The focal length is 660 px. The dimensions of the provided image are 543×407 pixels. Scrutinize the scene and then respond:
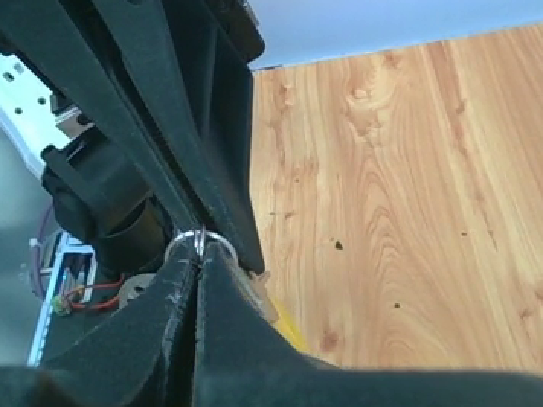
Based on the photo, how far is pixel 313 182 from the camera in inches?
24.11

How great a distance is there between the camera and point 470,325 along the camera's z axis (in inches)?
19.38

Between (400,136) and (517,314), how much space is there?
0.21 meters

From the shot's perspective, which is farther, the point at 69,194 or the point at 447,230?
the point at 447,230

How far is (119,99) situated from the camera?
0.550ft

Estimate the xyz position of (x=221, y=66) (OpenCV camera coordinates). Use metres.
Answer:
(-0.016, -0.044, 0.208)

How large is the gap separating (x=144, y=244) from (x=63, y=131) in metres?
0.12

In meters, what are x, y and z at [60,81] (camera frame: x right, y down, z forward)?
(-0.055, -0.032, 0.167)

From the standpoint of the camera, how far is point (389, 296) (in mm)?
521

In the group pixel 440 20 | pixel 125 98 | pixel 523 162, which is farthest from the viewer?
pixel 440 20

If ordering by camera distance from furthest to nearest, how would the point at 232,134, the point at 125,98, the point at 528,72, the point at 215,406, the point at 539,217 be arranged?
the point at 528,72 > the point at 539,217 > the point at 232,134 > the point at 125,98 > the point at 215,406

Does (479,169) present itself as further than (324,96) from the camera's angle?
No

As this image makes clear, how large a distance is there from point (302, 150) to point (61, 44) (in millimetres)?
488

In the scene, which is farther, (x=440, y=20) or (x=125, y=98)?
(x=440, y=20)

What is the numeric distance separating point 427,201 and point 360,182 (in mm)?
63

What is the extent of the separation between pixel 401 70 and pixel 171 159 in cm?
55.9

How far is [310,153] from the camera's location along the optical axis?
25.19 inches

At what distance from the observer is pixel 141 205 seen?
523mm

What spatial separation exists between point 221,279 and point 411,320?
40.9cm

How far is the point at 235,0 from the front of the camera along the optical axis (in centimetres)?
20.5

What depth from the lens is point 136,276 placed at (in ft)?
1.86

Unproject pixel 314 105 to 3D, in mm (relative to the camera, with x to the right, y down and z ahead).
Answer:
(44, -102, 683)

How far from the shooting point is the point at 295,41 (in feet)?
2.59
